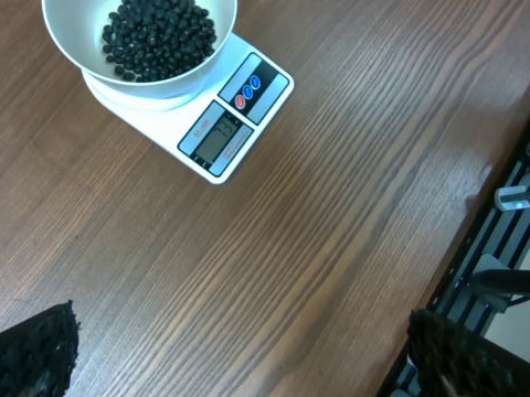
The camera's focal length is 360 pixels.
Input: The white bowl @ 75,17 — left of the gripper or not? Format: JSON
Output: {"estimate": true}
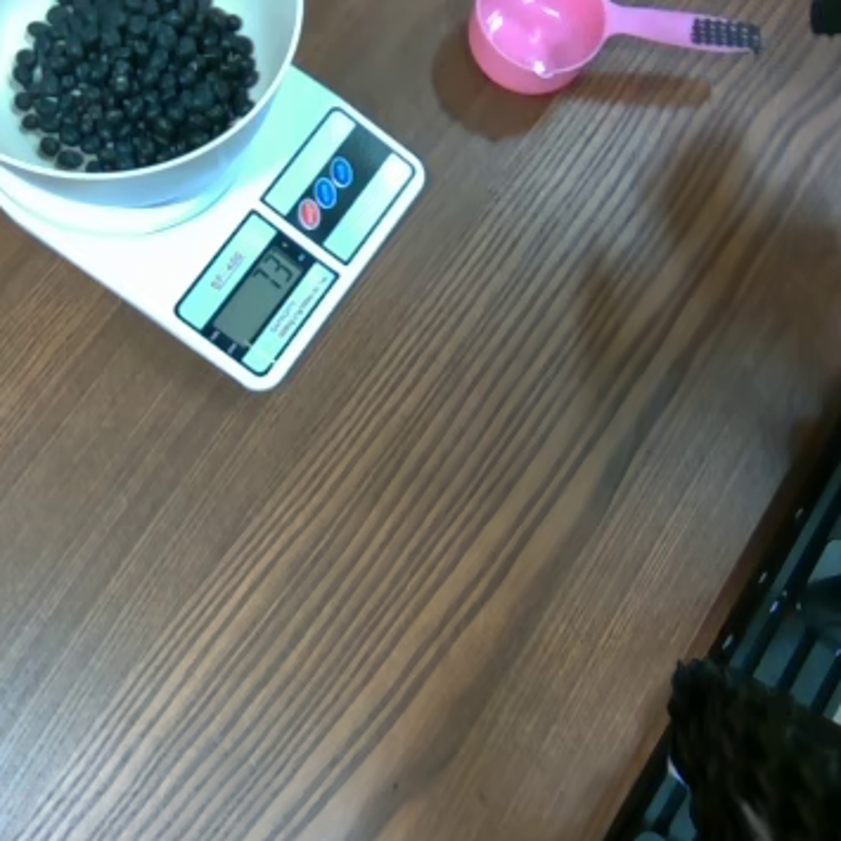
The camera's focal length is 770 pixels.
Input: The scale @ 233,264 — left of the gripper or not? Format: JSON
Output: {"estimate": true}
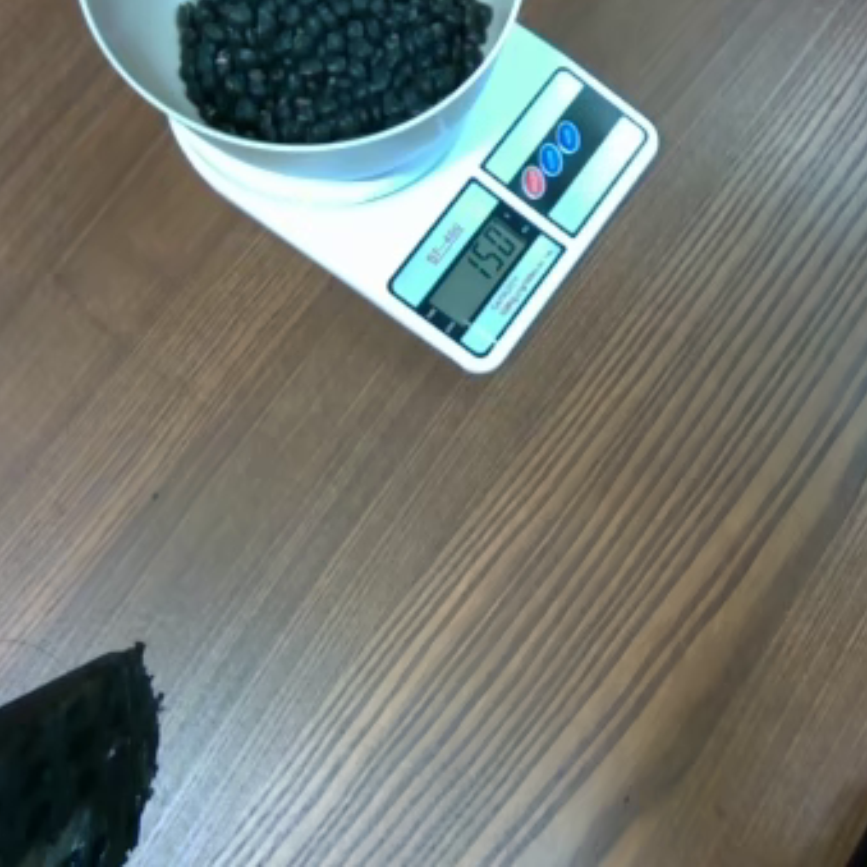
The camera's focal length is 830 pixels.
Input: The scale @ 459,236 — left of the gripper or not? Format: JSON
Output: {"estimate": true}
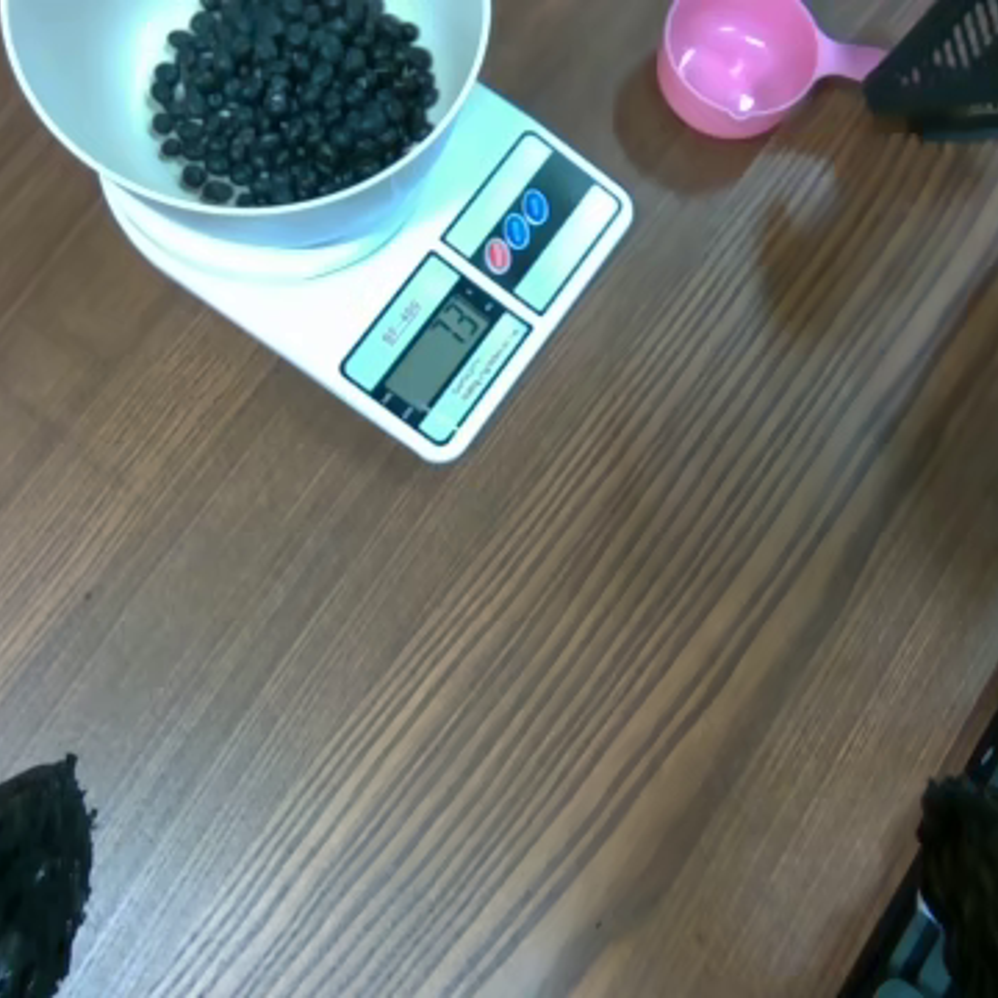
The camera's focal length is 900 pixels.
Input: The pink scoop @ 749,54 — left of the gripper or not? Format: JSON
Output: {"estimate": false}
